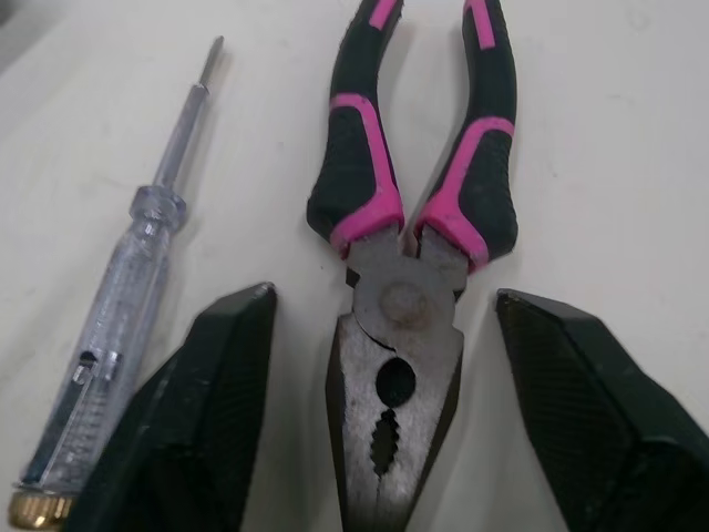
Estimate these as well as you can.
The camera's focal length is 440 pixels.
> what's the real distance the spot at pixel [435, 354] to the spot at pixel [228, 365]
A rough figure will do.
0.04 metres.
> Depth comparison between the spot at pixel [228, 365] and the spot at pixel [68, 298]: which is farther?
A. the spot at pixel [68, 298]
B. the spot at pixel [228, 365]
A
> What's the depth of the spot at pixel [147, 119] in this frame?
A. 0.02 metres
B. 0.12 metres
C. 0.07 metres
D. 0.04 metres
B
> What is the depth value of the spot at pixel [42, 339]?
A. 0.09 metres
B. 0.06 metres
A
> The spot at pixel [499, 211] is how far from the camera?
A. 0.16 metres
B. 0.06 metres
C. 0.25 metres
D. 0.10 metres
D
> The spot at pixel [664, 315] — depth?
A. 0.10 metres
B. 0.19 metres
A
